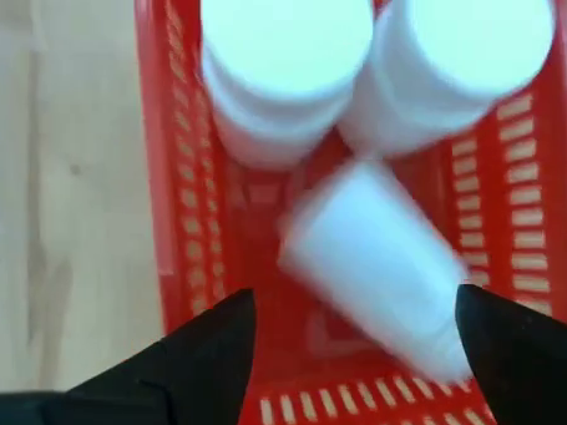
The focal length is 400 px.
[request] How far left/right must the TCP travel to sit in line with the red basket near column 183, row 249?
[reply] 0.043 m to the left.
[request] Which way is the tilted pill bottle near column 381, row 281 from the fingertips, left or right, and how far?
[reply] 0.009 m to the right.
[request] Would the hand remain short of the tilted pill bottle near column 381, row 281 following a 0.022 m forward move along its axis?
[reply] No.
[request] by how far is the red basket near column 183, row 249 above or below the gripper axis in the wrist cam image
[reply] 0.016 m up.
